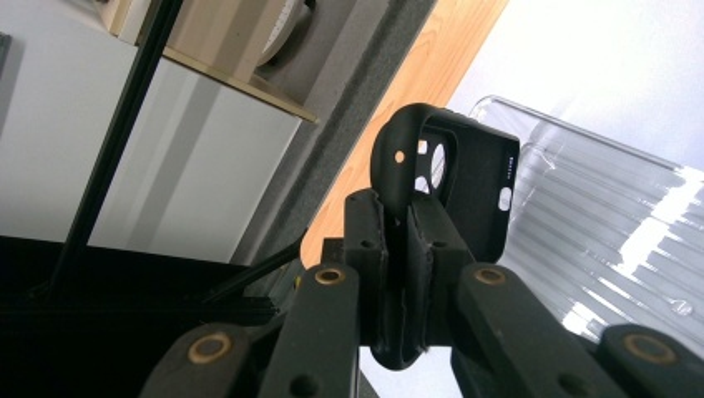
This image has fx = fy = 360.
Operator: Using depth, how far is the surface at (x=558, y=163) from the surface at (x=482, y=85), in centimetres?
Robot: 9.4 centimetres
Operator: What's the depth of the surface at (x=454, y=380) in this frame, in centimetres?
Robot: Depth: 26.6 centimetres.
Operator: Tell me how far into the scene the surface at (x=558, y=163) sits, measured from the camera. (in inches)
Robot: Close to 9.7 inches.
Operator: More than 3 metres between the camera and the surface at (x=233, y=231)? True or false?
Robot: False.
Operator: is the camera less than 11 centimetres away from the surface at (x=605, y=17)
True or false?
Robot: False.
